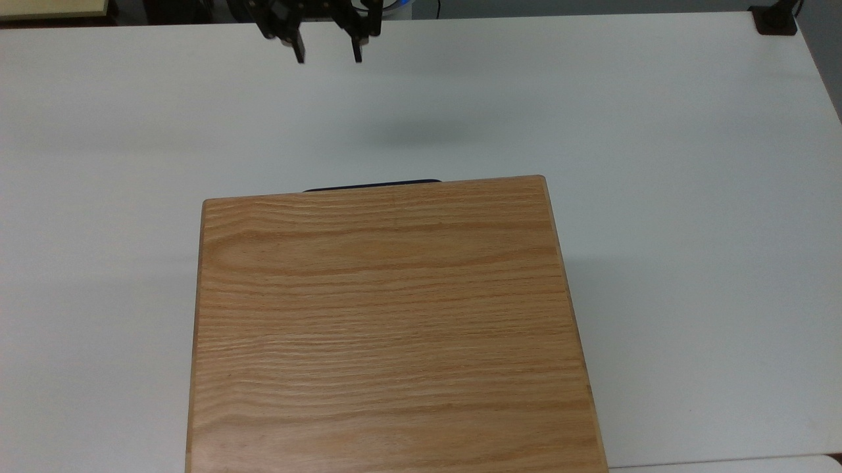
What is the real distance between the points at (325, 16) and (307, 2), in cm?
2.5
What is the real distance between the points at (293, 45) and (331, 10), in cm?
7.9
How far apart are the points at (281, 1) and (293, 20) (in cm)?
2.2
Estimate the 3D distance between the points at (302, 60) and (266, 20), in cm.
7.1
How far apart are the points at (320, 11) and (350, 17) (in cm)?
3.4
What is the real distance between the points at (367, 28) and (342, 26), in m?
0.030
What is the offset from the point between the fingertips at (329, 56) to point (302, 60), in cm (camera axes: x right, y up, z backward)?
-3.0, -0.7, 0.8
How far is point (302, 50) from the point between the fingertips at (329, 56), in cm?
3.2
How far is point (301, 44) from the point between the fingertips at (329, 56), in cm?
3.4
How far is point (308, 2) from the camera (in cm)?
58.9
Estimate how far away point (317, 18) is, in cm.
60.9
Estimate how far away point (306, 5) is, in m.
0.585
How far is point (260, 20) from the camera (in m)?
0.610
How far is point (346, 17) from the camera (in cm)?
61.4
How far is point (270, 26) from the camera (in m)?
0.618
